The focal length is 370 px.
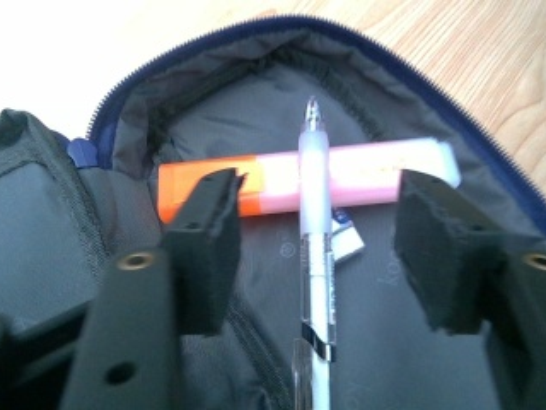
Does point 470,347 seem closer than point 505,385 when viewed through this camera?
No

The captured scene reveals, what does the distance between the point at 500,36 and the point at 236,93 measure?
0.166 m

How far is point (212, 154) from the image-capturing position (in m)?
0.175

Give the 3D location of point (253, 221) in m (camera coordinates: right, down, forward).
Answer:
(-0.008, 0.007, 0.163)

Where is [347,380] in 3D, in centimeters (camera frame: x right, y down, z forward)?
(2.8, 6.6, 13.7)

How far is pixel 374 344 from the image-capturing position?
14.2 centimetres

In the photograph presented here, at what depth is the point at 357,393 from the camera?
13.5 cm

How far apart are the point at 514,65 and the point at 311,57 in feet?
0.413

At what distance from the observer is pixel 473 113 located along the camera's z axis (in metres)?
0.194

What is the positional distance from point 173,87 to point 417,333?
14.9 cm

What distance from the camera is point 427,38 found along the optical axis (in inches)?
8.50

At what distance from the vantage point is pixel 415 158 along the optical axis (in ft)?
0.476

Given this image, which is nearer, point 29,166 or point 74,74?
point 29,166

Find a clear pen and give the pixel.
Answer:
[314, 222]

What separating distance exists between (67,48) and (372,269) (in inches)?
8.05

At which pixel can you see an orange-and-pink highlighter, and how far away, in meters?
(369, 173), 0.144 meters

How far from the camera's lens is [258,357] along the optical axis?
142 mm

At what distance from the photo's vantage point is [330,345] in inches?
4.45

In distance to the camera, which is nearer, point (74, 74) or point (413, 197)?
point (413, 197)
